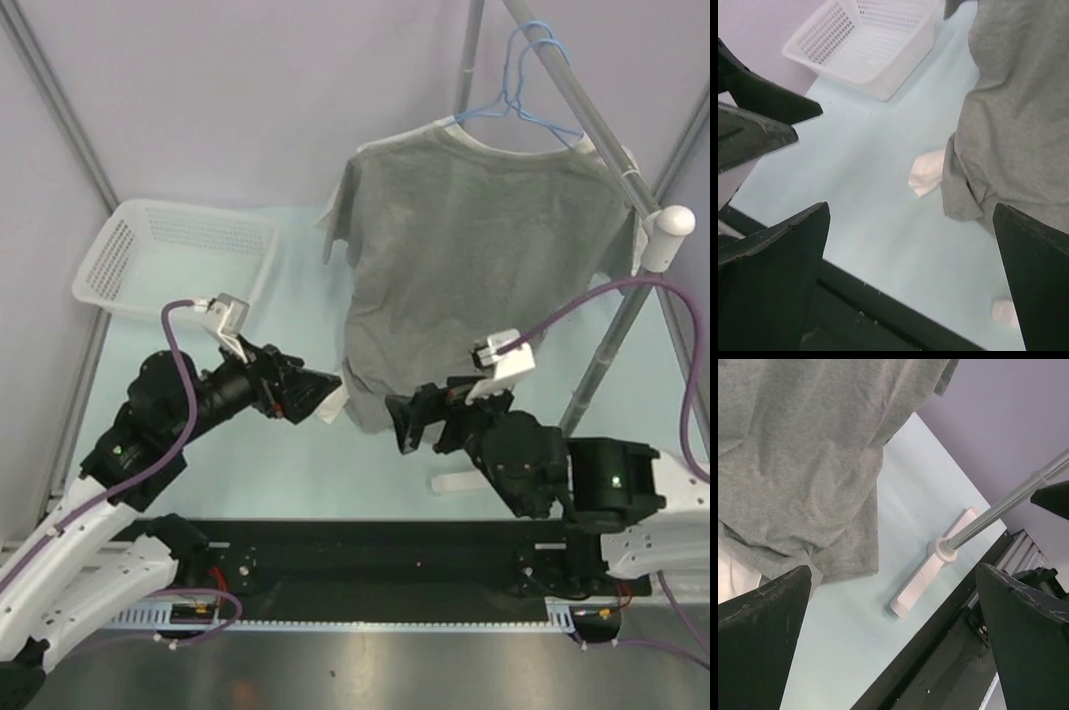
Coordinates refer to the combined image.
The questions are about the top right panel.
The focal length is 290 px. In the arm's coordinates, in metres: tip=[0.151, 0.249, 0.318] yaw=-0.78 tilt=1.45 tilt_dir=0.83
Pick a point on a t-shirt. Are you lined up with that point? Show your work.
T-shirt: at (1056, 109)
Where the gripper would land if lowered straight down: (992, 297)
Error right in the image ≈ 0.134 m
Error up in the image ≈ 0.228 m
Image right, in the arm's axes = (cos(yaw), sin(yaw)) = (cos(-0.78), sin(-0.78)) = (0.711, -0.703)
Image up, in the arm's axes = (-sin(yaw), cos(yaw)) = (0.703, 0.711)
Move = error right * image right + error up * image up = 0.134 * (0.711, -0.703) + 0.228 * (0.703, 0.711) = (0.256, 0.068) m
Goal = tip + move = (0.151, 0.249) + (0.256, 0.068) = (0.407, 0.317) m
Length of the move = sqrt(0.256^2 + 0.068^2) = 0.265 m
Lined up (within 0.02 m)? 0.265 >= 0.02, so no
